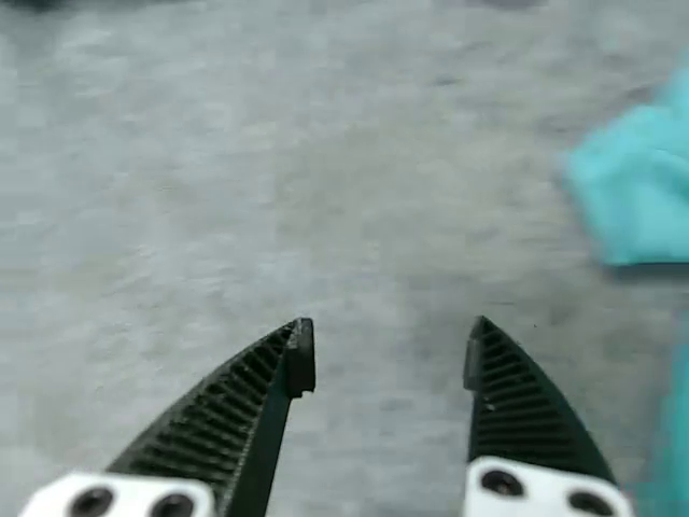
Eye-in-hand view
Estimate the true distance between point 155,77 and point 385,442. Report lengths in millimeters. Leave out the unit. 189
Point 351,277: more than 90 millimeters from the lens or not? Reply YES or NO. YES
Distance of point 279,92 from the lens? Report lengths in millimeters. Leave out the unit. 218
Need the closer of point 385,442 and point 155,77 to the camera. point 385,442
